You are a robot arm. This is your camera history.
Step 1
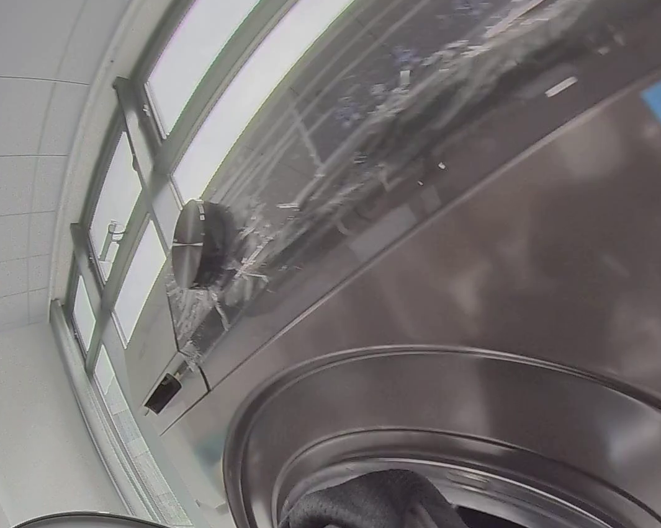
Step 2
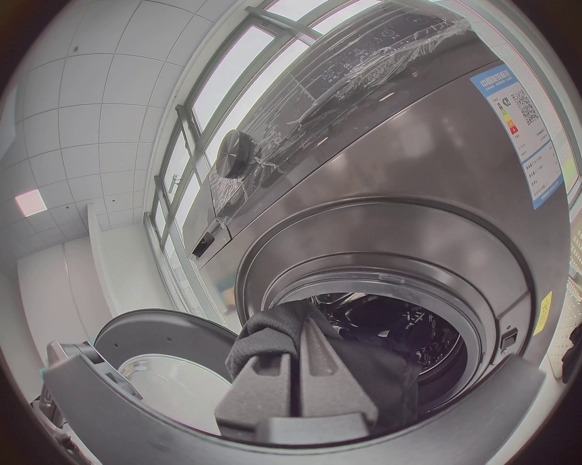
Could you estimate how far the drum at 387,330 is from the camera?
37.9 centimeters.
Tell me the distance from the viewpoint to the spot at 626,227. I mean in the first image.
8.4 centimeters.
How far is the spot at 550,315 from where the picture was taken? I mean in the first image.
10.2 centimeters.
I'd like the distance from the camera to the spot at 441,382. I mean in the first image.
13.7 centimeters.
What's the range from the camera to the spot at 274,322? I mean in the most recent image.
6.9 centimeters.
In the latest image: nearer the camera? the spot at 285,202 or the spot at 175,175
The spot at 285,202.
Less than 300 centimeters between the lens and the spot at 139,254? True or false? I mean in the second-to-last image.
True.
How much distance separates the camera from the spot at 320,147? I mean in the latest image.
12.2 centimeters.
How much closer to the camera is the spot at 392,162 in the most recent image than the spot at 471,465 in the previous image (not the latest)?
3.0 centimeters.
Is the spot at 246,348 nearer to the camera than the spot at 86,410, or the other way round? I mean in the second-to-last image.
The spot at 246,348.
